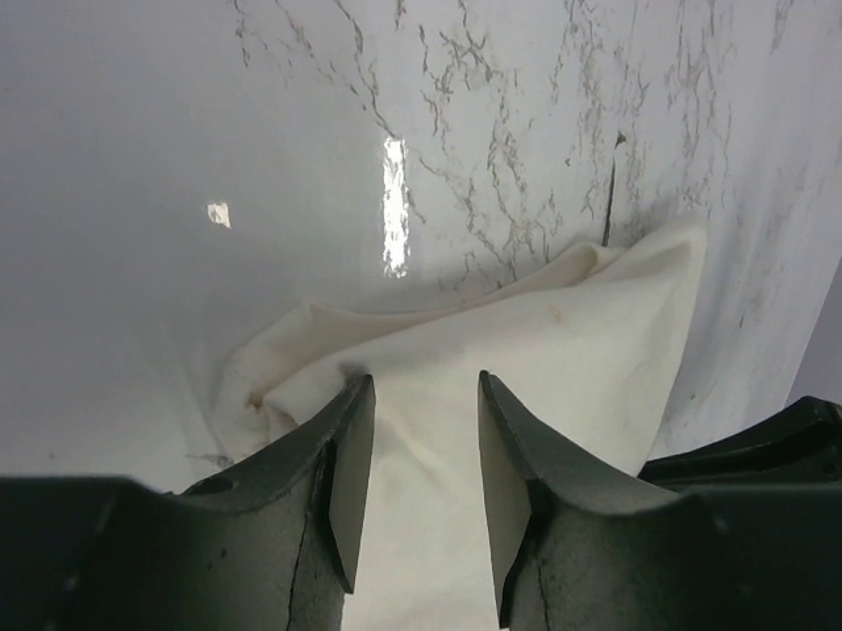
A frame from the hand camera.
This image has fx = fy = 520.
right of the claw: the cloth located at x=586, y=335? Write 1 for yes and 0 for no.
1
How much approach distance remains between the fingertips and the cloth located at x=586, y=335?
5.6 cm
